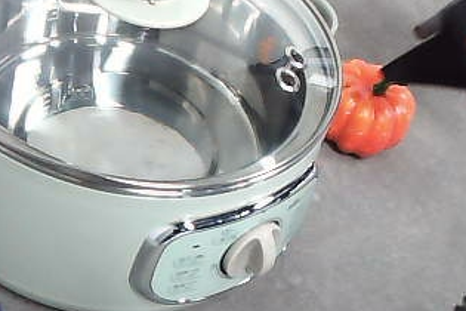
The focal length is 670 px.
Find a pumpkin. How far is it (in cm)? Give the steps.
Pixel: (373, 117)
Edge pixels: (362, 156), (383, 73)
Apparent size = sqrt((383 - 362)^2 + (156 - 73)^2) = 86 px
Actual size: about 7.0 cm
Distance from the camera = focal length * actual size / apparent size = 670 * 7.0 / 86 = 54.5 cm
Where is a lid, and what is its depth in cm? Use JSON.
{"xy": [120, 51], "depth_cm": 48.8}
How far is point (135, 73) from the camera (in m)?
0.503
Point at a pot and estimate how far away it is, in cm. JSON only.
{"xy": [120, 85], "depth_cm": 50.7}
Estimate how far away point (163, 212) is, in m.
0.319
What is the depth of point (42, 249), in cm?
34.4
